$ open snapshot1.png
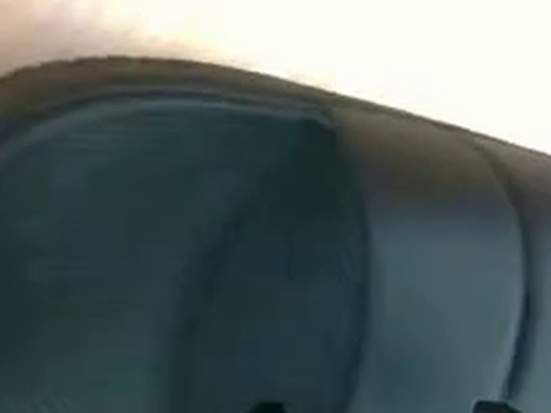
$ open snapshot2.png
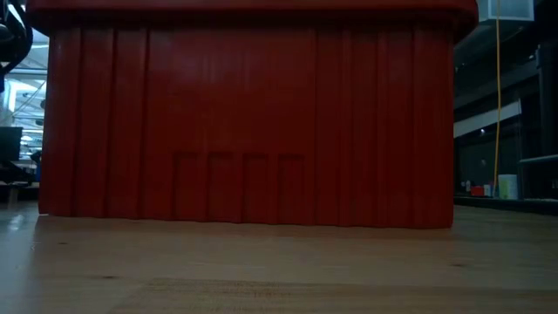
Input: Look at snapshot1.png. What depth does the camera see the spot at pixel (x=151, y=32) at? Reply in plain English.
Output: That's 13.3cm.
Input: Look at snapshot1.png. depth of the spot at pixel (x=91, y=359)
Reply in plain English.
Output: The depth is 11.8cm.
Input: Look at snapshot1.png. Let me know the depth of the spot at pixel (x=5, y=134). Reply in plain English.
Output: The spot at pixel (x=5, y=134) sits about 10.9cm away.
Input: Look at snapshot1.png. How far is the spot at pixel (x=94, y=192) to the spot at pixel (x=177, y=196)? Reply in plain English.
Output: The distance is about 1.3cm.
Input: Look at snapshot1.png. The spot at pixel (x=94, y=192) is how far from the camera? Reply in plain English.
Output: Around 11.5cm.
